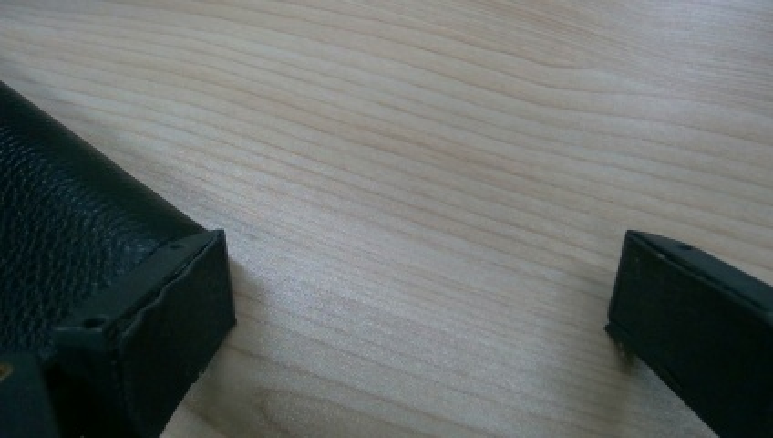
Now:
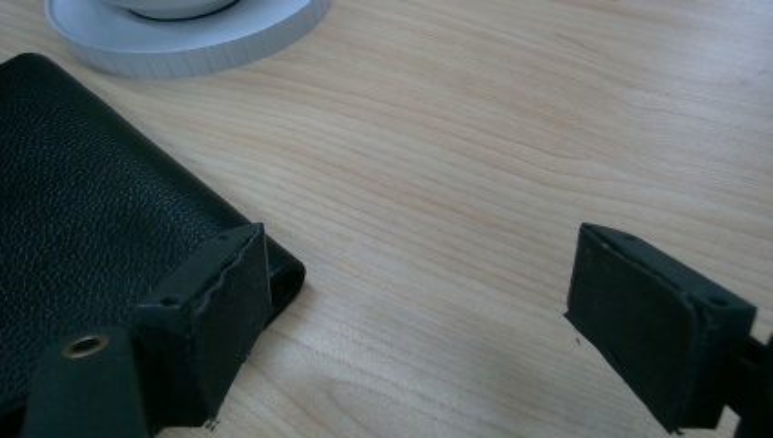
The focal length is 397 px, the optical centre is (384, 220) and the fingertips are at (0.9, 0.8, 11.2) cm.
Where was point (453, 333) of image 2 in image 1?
[426, 310]
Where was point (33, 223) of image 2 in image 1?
out of view
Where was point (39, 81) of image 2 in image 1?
out of view
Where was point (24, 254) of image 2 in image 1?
out of view
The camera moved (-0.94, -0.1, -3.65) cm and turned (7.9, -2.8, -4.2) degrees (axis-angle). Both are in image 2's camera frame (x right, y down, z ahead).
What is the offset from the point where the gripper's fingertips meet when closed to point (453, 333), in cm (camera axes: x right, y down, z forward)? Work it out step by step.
Same point in image 1: (426, 310)
Lens distortion: small
Without the rotation = (426, 310) rotated by (-7.9, 2.8, 4.2) degrees = (439, 374)
Disparity in y = 374 − 333 = 41 px
Pixels from centre = 374 − 220 = 154 px
Depth = (focal length × move down − pixels from centre × move ahead) / disparity = (397 × (-0.1) − 154 × (-3.65)) / 41 = (-39.7 − (-562.1)) / 41 = 522.4 / 41 = 12.7 cm
Right of the camera = (x − centre x) × depth / focal length = (453 − 384) × 12.7 / 397 = 2.2 cm
Down from the camera = (y − centre y) × depth / focal length = (333 − 220) × 12.7 / 397 = 3.6 cm
From the fingertips = (right, down, depth) − fingertips = (2.2, 3.6, 12.7) − (0.9, 0.8, 11.2) = (1.3, 2.8, 1.5) cm
Between the fingers? no
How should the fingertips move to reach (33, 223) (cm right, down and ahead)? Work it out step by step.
Same point in image 1: out of view, so can't triangulate
Depth ≈ 13.3 cm
Right of the camera = (x − centre x) × depth / focal length = (33 − 384) × 13.3 / 397 = -11.8 cm
Down from the camera = (y − centre y) × depth / focal length = (223 − 220) × 13.3 / 397 = 0.1 cm
From the fingertips = (right, down, depth) − fingertips = (-11.8, 0.1, 13.3) − (0.9, 0.8, 11.2) = (-12.7, -0.7, 2.1) cm
Between the fingers? no
